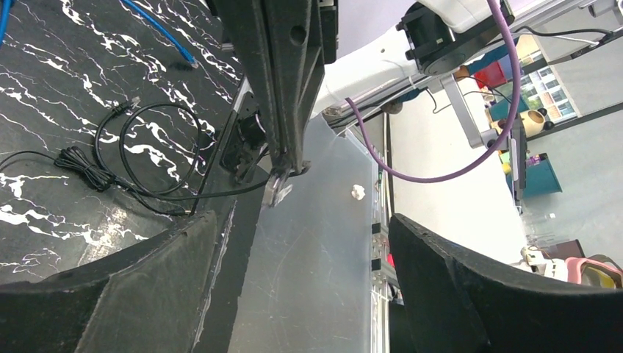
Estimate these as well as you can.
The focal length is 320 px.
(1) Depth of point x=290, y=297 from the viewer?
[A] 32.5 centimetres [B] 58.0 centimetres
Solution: B
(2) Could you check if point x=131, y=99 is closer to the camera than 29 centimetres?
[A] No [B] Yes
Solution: A
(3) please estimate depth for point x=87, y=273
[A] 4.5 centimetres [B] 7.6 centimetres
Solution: B
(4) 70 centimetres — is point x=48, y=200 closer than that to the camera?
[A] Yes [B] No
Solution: A
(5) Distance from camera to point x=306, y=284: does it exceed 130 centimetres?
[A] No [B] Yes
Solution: A
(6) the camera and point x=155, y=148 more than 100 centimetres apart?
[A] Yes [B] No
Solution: B
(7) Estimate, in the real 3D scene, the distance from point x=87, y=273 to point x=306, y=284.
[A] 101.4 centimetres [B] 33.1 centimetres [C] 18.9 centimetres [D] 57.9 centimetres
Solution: D
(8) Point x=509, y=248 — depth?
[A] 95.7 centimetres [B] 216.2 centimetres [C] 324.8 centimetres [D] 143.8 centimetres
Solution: B
